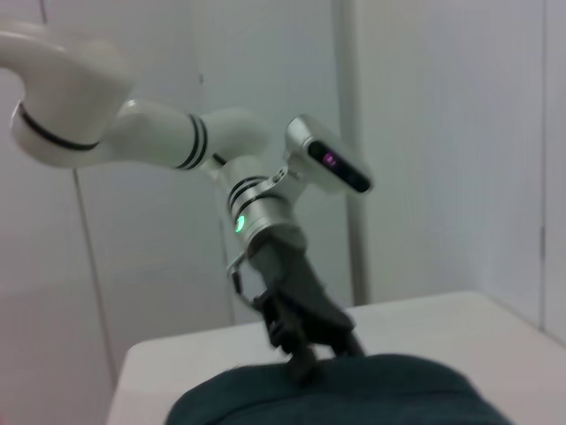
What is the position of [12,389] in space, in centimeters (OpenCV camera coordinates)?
(-72.9, 46.2, 142.5)

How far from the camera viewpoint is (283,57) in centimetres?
112.3

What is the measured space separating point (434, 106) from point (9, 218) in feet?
3.30

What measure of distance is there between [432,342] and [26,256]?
3.322 feet

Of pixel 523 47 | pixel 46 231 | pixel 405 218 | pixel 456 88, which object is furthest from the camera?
pixel 46 231

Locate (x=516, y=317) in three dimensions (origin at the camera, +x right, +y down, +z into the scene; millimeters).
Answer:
(324, 147, 769)

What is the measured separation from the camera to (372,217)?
3.861ft

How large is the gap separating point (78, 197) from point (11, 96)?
259 mm

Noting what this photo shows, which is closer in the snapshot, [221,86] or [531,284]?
[531,284]

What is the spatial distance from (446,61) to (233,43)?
1.590 feet

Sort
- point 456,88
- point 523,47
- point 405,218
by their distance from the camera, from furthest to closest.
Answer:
point 405,218, point 456,88, point 523,47

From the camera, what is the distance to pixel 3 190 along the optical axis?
1257 millimetres

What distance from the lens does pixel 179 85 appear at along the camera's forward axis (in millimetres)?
1138

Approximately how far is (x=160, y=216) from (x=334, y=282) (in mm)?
442

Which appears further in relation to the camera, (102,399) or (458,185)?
(102,399)

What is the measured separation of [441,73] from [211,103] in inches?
20.40

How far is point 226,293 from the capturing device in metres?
1.34

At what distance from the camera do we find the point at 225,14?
1.10 meters

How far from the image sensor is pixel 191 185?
4.076 ft

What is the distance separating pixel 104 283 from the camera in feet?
4.31

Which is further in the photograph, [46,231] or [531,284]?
[46,231]

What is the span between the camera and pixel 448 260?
896mm

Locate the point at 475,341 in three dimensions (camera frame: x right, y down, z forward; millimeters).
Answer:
(255, 174, 739)
